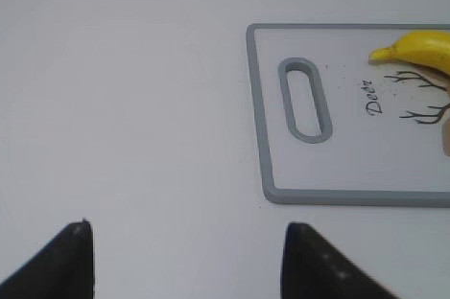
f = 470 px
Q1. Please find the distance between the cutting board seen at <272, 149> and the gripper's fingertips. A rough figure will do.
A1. Approx. 12 inches

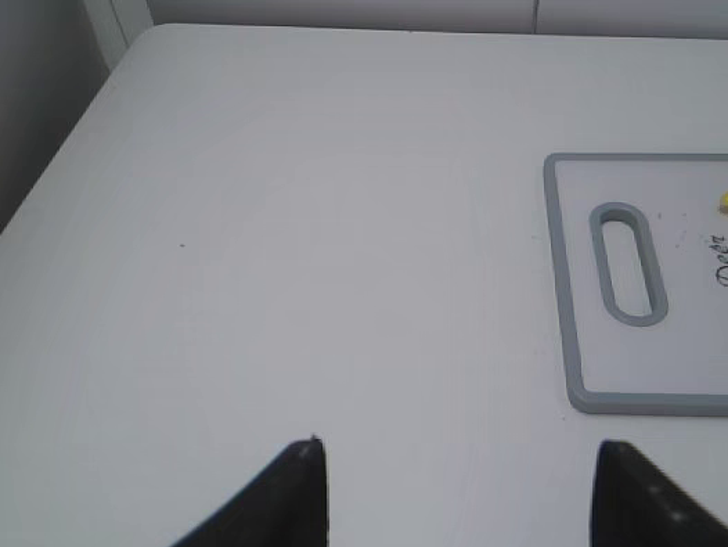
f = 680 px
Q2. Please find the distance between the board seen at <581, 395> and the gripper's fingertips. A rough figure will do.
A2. Approx. 11 inches

